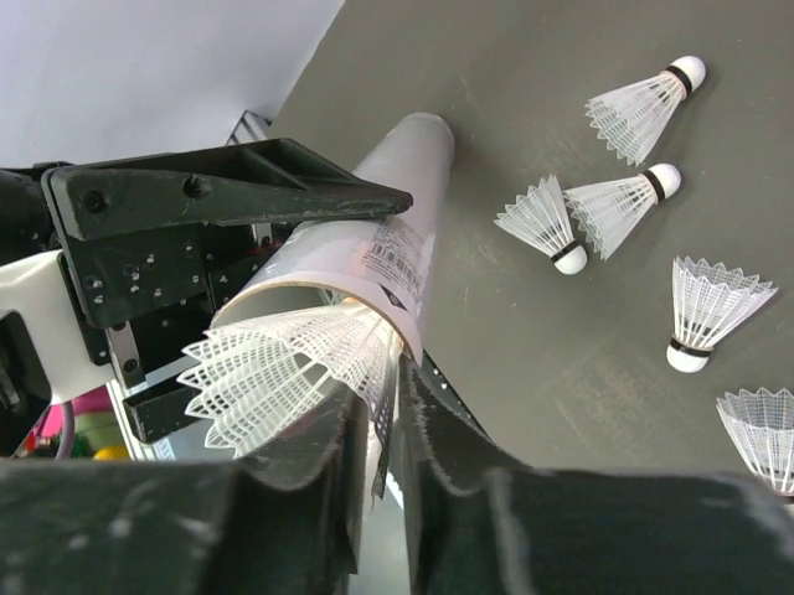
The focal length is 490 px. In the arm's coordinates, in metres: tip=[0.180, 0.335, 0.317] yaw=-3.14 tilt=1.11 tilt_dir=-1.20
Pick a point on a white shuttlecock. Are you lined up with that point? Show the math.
White shuttlecock: at (633, 114)
Spot straight below the gripper: (386, 367)
Offset right in the image ≈ 0.037 m
Offset up in the image ≈ 0.180 m
Image right, in the arm's axes = (cos(yaw), sin(yaw)) = (cos(-3.14), sin(-3.14)) = (-1.000, -0.002)
Image up, in the arm's axes = (-sin(yaw), cos(yaw)) = (0.002, -1.000)
Move = offset right × image right + offset up × image up = 0.037 × (-1.000, -0.002) + 0.180 × (0.002, -1.000) = (-0.037, -0.180) m
Goal = tip + move = (0.180, 0.335) + (-0.037, -0.180) = (0.143, 0.155) m
Distance to move = √((-0.037)² + (-0.180)²) = 0.184 m
Lined up (within 0.02 m)? 0.184 ≥ 0.02, so no
